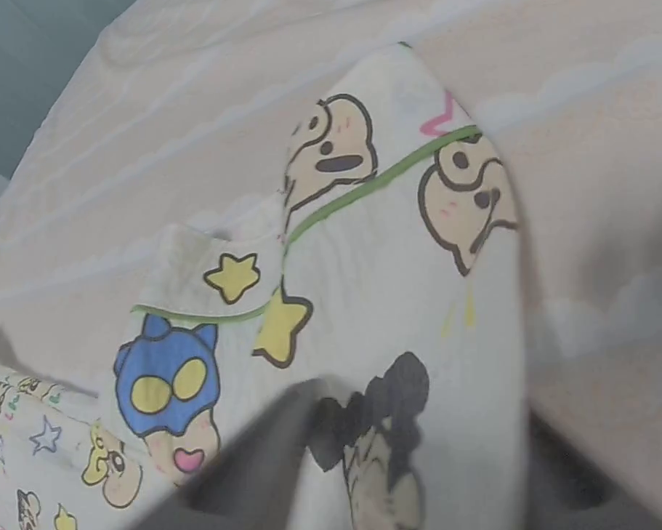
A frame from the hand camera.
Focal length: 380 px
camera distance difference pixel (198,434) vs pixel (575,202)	27 mm
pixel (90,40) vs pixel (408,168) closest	Pixel (408,168)
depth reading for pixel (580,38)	100 mm
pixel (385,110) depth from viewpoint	100 mm
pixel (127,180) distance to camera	258 mm
